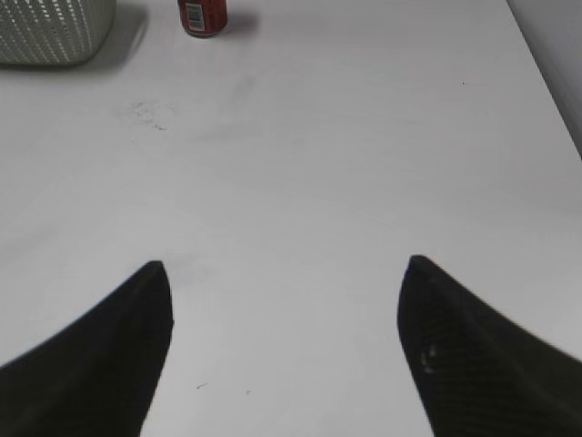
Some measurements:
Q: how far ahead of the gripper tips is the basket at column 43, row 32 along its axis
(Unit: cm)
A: 37.4 cm
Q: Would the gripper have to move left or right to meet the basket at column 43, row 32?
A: left
